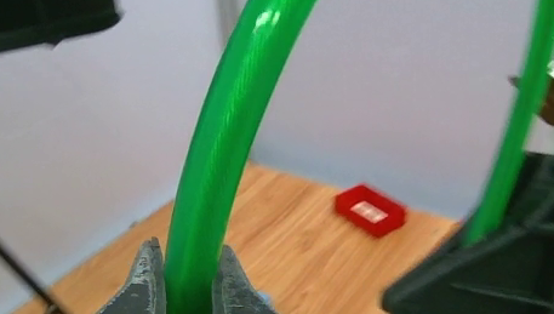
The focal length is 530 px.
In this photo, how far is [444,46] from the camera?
81.2 centimetres

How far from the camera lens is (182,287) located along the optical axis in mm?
104

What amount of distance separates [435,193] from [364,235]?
0.167m

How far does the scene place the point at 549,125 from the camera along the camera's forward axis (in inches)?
12.69

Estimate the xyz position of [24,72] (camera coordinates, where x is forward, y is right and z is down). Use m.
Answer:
(0.679, -0.343, -0.117)

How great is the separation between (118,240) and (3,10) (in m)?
0.549

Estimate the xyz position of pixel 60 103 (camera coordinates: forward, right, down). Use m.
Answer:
(0.736, -0.317, -0.079)

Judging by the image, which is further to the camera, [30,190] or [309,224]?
[309,224]

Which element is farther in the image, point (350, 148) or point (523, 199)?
point (350, 148)

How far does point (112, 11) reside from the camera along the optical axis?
405mm

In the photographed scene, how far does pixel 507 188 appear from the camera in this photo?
293 millimetres

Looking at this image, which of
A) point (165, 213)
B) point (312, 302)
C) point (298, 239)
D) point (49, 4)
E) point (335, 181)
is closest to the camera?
point (49, 4)

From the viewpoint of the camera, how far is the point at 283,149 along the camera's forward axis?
107.3 centimetres

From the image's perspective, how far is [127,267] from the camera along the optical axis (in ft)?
2.597

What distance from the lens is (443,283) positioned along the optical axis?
294mm

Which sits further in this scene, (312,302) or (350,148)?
(350,148)

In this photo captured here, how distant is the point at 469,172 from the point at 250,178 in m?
0.374

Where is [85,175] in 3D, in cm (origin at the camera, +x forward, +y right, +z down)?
(79.7, -30.3, 2.8)

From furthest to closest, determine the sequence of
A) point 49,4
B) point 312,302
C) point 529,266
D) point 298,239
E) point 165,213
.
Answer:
1. point 165,213
2. point 298,239
3. point 312,302
4. point 49,4
5. point 529,266

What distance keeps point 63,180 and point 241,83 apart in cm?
74.3

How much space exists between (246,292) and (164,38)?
2.718 feet

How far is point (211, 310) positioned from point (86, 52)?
733 mm

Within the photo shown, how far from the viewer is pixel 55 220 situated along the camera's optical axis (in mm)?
765
